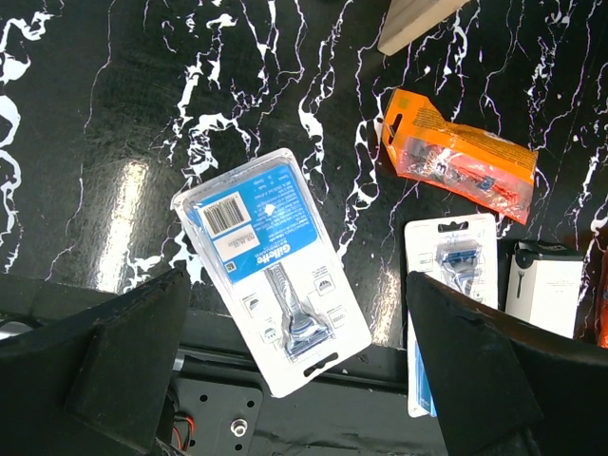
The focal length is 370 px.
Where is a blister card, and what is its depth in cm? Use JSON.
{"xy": [252, 222], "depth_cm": 28.9}
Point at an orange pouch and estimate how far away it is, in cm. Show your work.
Location: (465, 161)
Edge pixels: (447, 188), (471, 127)
Apparent size = sqrt((471 - 447)^2 + (188 - 127)^2) = 66 px
Actual size: about 5.8 cm
Depth = focal length * actual size / apparent size = 370 * 5.8 / 66 = 32.5 cm
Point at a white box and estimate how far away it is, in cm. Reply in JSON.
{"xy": [545, 275], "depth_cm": 35.2}
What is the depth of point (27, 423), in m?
0.062
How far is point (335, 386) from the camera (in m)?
0.345
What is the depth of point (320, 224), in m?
0.319
